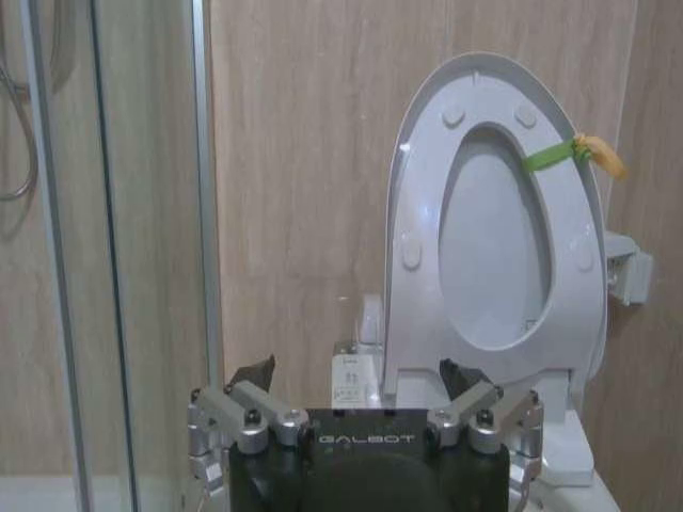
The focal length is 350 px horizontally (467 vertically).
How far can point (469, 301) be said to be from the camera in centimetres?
65.7

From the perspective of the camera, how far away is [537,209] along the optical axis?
634 millimetres

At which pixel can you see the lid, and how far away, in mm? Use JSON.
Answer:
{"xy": [496, 236], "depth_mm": 654}

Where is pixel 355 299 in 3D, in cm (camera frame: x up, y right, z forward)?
(-8.0, 2.8, 95.6)

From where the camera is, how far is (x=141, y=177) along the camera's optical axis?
646mm

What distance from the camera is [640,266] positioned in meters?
0.832

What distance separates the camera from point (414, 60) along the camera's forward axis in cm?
86.8

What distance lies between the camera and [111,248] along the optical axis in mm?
563

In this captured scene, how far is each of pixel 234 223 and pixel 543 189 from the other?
0.717 meters

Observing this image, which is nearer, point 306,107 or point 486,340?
point 486,340

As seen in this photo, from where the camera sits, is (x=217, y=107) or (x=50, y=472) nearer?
(x=217, y=107)

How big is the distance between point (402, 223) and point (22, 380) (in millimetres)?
1061

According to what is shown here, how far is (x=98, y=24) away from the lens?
0.526 meters

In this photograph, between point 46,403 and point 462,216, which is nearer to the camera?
point 462,216

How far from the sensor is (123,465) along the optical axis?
21.71 inches

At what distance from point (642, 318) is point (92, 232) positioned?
1188mm

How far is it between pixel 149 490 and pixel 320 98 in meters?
0.740

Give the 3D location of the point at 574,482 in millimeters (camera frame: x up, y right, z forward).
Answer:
(-293, 403, 602)
